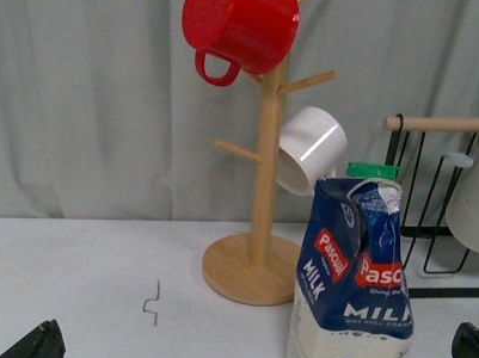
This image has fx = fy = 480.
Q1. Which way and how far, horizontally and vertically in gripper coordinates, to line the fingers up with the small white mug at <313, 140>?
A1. right: 0.099 m, then down: 0.093 m

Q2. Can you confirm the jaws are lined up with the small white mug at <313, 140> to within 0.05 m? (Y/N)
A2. N

